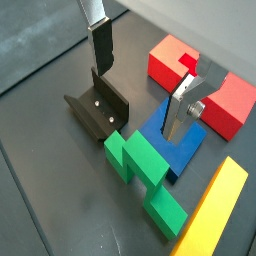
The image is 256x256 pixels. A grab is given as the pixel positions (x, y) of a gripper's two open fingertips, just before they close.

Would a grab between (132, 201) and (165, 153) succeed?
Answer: Yes

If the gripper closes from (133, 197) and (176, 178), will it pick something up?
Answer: Yes

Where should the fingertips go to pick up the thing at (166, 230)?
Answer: [[131, 195], [164, 155]]

